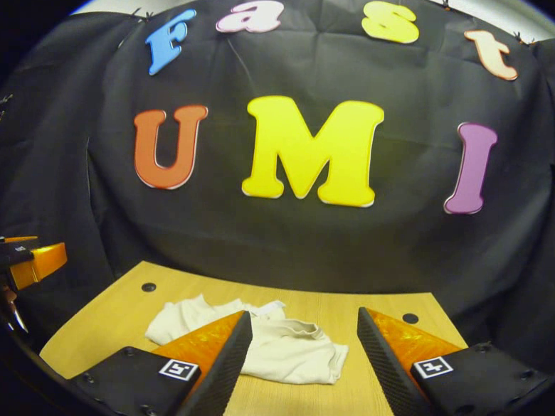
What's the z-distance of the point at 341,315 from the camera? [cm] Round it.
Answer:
roughly 56 cm
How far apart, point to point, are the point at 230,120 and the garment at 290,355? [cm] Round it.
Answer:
roughly 70 cm
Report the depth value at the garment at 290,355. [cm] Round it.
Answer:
roughly 41 cm
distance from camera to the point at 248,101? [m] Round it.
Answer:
roughly 0.58 m
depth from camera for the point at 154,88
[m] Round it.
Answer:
roughly 0.58 m
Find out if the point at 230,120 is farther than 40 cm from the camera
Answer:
yes
